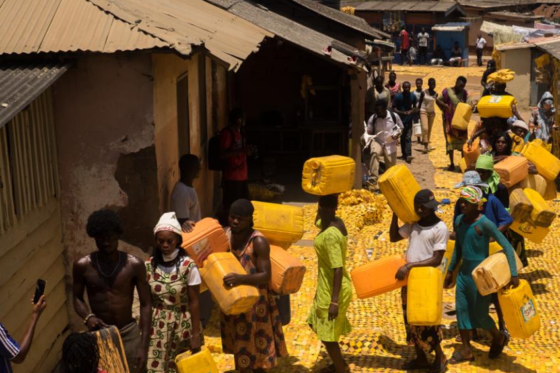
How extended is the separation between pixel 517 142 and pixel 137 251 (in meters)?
6.72

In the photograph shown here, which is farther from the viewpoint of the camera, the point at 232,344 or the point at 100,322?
the point at 232,344

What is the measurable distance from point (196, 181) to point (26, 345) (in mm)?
5658

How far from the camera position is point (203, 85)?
1231 centimetres

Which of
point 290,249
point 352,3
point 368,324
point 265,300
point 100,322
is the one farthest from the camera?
point 352,3

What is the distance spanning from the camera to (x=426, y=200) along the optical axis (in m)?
7.40

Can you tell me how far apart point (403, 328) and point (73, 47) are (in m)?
4.27

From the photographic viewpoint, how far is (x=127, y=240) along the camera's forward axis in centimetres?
804

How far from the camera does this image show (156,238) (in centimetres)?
634

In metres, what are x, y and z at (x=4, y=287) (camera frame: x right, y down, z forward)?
(-2.12, 0.78, 6.94)

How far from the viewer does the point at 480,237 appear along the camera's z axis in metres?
7.94

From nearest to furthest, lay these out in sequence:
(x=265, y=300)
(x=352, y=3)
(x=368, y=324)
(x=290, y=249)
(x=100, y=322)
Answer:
(x=100, y=322) < (x=265, y=300) < (x=368, y=324) < (x=290, y=249) < (x=352, y=3)

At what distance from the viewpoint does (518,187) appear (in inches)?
405

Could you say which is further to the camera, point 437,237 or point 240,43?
point 240,43

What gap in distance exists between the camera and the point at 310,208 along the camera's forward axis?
14.3 m

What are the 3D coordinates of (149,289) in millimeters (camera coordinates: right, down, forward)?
(-910, 721, 6239)

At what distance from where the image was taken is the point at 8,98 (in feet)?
21.6

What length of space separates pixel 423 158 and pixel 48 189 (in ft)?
41.0

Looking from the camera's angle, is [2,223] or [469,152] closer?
[2,223]

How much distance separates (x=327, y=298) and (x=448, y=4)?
1570 inches

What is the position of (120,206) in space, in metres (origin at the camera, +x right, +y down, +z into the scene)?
(-1.41, 0.18, 7.98)

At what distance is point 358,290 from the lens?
7878mm

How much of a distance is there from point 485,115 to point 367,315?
4.83 meters
